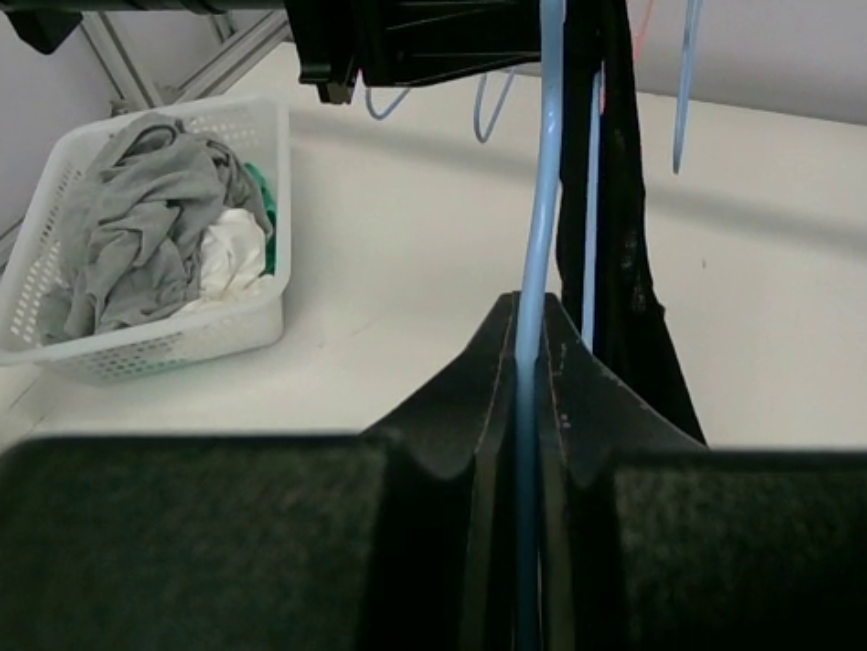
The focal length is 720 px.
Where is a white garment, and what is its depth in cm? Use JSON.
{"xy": [235, 240], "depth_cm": 70.2}
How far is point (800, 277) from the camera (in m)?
0.736
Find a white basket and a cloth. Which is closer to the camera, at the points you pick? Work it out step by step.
White basket: pixel (251, 121), depth ≈ 85.7 cm
Cloth: pixel (138, 213), depth ≈ 65.5 cm
Compare the depths: 65.5 < 85.7
Closer: cloth
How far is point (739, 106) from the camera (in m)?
0.974
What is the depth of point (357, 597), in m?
0.030
